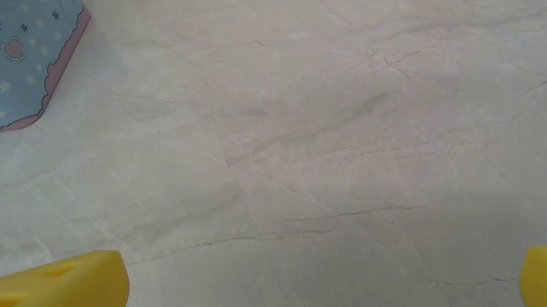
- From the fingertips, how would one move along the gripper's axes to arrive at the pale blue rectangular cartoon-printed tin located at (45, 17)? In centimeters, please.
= left: 18.3; up: 2.0; forward: 19.5
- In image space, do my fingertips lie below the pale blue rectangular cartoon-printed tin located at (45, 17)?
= yes
